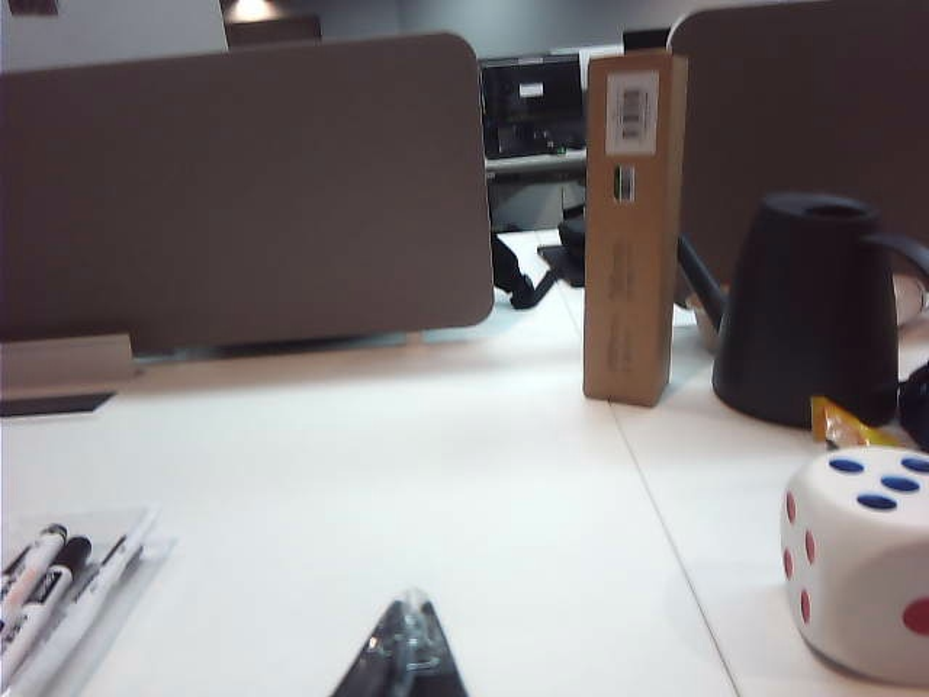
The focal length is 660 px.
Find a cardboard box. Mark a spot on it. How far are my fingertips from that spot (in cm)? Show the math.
Where the fingertips would meet: pixel (411, 603), depth ≈ 9.6 cm
Cardboard box: pixel (632, 224), depth ≈ 54.8 cm
Ahead = object depth - fingertip depth = 54.8 - 9.6 = 45.2 cm
Right of the fingertips ≈ 14.1 cm
Down from the fingertips ≈ -13.8 cm
Straight-line distance = √(ahead² + right² + down²) = √(45.2² + 14.1² + (-13.8)²) = 49.3 cm
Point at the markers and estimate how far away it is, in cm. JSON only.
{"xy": [37, 578], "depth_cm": 39.0}
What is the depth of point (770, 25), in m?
0.653
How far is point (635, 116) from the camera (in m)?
0.517
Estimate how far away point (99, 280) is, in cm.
75.8
